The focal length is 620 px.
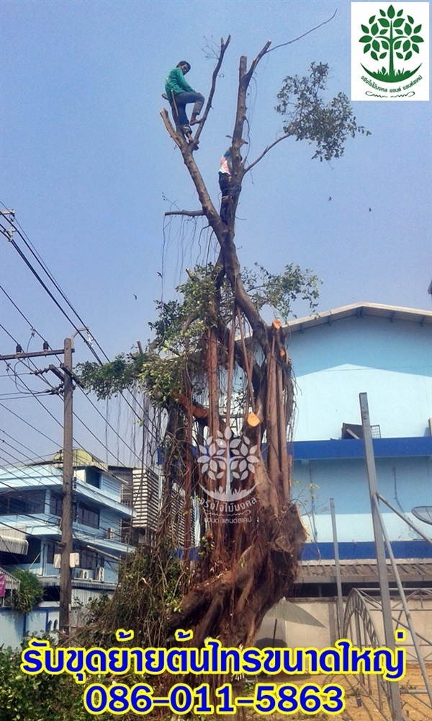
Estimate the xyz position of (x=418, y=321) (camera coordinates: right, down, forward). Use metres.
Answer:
(5.67, -1.08, 17.44)

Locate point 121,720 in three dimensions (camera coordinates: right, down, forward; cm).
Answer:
(-90, 343, 594)

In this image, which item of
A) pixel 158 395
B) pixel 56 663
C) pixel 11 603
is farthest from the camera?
pixel 11 603

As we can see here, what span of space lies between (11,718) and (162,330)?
4.66 meters

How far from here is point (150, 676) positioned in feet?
21.4

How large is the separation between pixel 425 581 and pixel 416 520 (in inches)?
70.5

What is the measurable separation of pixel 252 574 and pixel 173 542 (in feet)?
3.25

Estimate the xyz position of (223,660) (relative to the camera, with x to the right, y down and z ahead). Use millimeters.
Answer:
(78, 3081, 6426)

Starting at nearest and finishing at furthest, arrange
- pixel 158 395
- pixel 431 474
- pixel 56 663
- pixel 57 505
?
pixel 56 663
pixel 158 395
pixel 431 474
pixel 57 505

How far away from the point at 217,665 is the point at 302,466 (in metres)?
9.70

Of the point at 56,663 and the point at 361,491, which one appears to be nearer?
the point at 56,663

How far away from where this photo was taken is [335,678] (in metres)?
11.0

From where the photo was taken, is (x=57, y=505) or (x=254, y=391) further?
(x=57, y=505)

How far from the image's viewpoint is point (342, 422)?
16656mm

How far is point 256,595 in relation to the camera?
6715 millimetres

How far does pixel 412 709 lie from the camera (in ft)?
27.8

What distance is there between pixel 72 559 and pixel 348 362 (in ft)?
28.9

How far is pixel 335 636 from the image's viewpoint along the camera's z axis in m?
13.2

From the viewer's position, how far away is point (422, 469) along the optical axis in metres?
15.6

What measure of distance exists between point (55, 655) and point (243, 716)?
2.14 metres

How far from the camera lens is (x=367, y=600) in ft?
32.3

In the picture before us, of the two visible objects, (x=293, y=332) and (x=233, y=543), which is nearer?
(x=233, y=543)

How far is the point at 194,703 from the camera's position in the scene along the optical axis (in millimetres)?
6328
